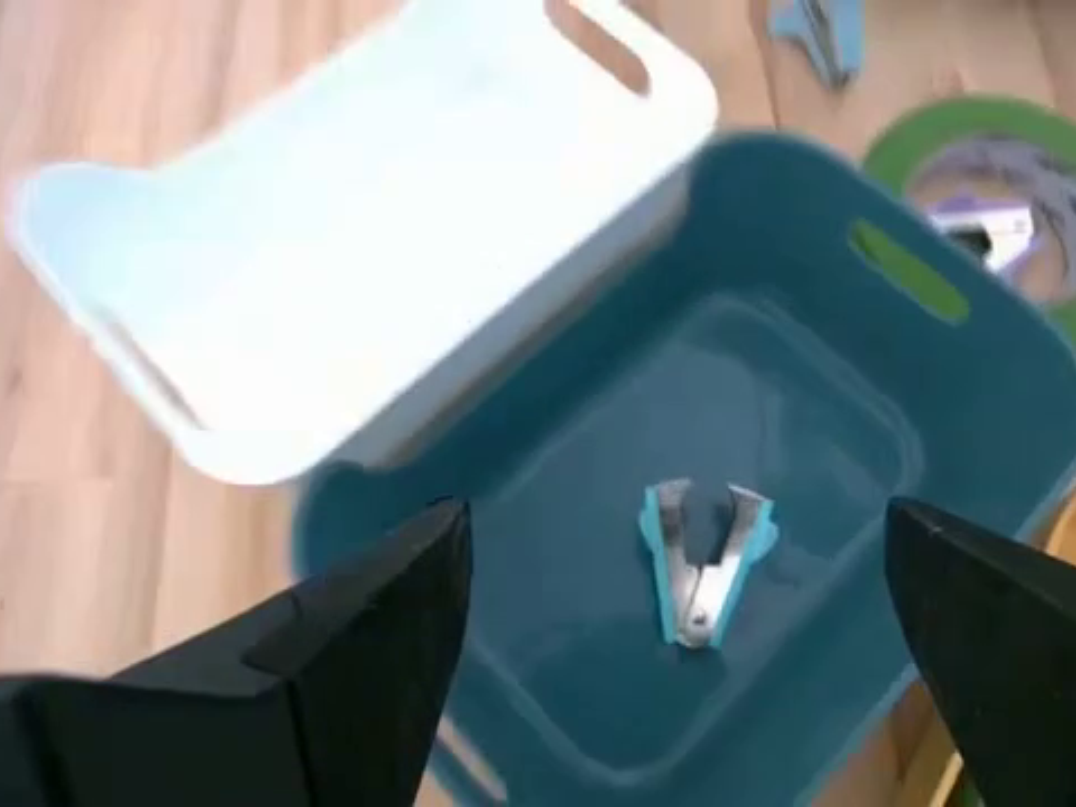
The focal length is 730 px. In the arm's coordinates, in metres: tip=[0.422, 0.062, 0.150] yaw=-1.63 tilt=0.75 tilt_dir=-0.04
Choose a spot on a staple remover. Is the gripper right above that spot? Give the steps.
Staple remover: at (711, 592)
Where the gripper would land: (663, 641)
Gap right in the picture ≈ 0.016 m
Gap up in the picture ≈ 0.014 m
Picture right, in the arm's axes = (cos(yaw), sin(yaw)) = (cos(-1.63), sin(-1.63)) = (-0.059, -0.998)
Picture up, in the arm's axes = (-sin(yaw), cos(yaw)) = (0.998, -0.059)
Move = gap right * picture right + gap up * picture up = 0.016 * (-0.059, -0.998) + 0.014 * (0.998, -0.059) = (0.013, -0.017) m
Target = tip + move = (0.422, 0.062) + (0.013, -0.017) = (0.435, 0.045) m
Distance to move = sqrt(0.013^2 + (-0.017)^2) = 0.021 m
Lined up (within 0.02 m)? 0.021 >= 0.02, so no
